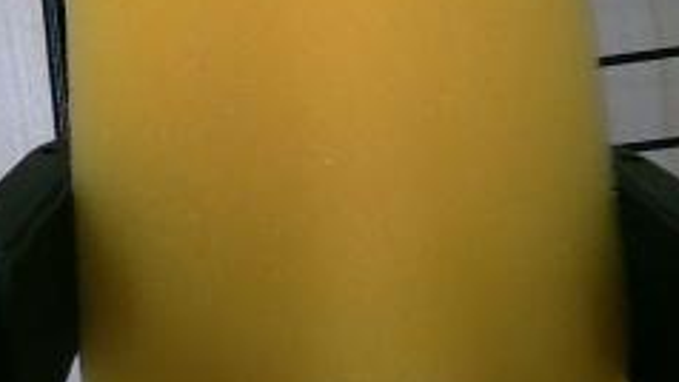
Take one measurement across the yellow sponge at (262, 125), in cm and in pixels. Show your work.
Real span ≈ 6.5 cm
Opposite edges: (73, 132), (598, 113)
Span in the image = √((598 − 73)² + (132 − 113)²) = 525 px
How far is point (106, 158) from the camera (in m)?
0.07
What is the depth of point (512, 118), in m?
0.07
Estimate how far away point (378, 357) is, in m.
0.07
